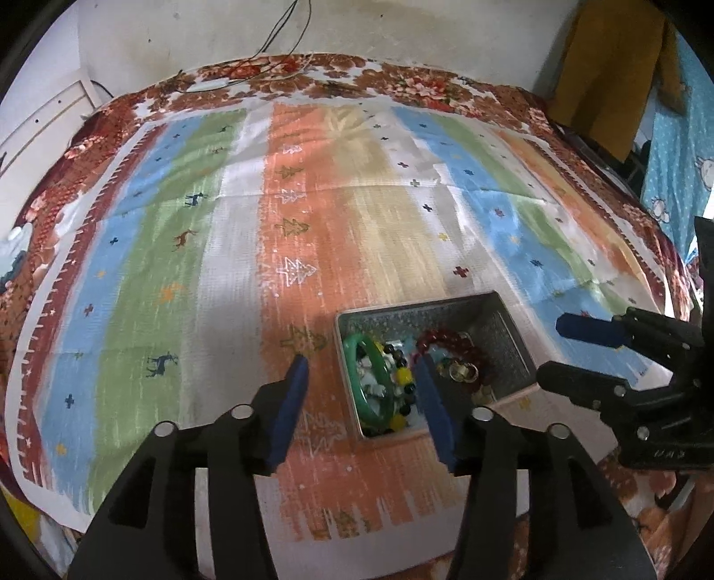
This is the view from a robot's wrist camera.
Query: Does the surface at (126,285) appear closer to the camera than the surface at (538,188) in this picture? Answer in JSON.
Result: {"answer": true}
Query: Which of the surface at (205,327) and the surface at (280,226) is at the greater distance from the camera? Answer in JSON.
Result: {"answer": "surface at (280,226)"}
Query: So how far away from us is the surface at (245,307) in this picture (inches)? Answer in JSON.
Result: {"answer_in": 9.7}
